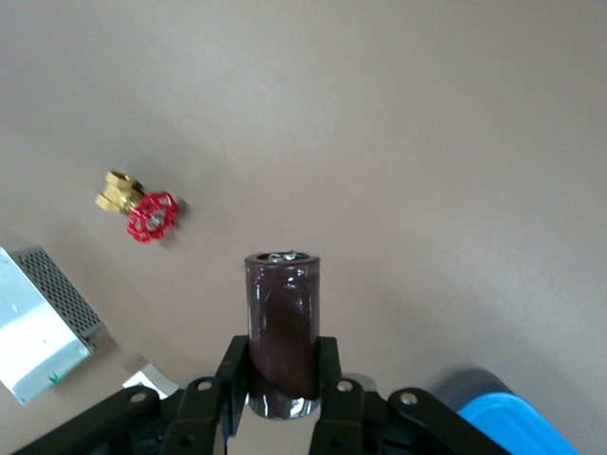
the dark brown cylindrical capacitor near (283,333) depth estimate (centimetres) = 14.0
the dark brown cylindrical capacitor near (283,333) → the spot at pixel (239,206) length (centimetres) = 23.3
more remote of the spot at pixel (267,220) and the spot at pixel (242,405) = spot at pixel (267,220)
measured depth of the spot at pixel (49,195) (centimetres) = 37.2
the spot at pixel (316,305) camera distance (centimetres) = 14.8
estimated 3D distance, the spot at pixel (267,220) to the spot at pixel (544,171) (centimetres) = 25.8
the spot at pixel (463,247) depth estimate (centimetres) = 34.4
